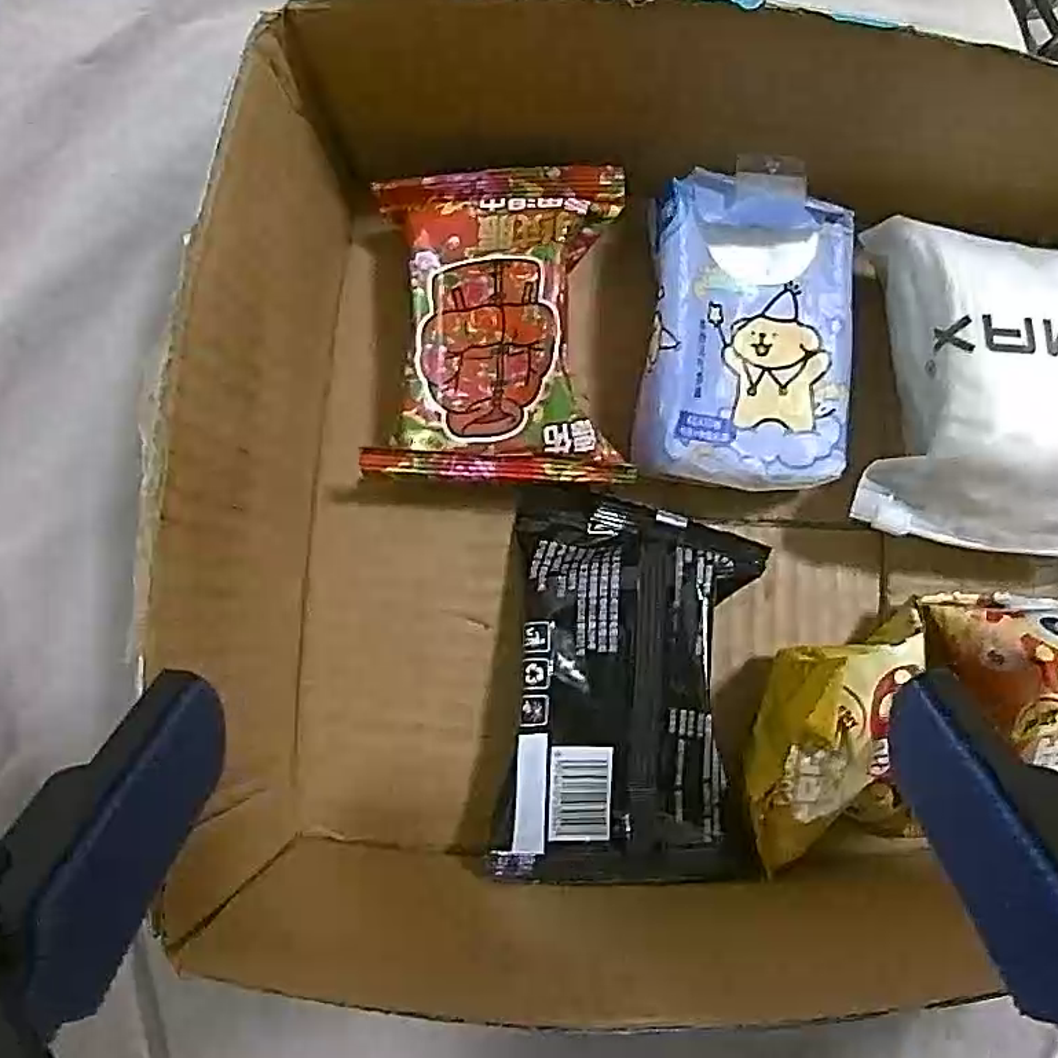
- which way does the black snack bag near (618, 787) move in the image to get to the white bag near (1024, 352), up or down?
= up
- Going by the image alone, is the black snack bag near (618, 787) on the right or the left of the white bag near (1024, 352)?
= left
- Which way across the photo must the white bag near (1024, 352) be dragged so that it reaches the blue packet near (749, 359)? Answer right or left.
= left
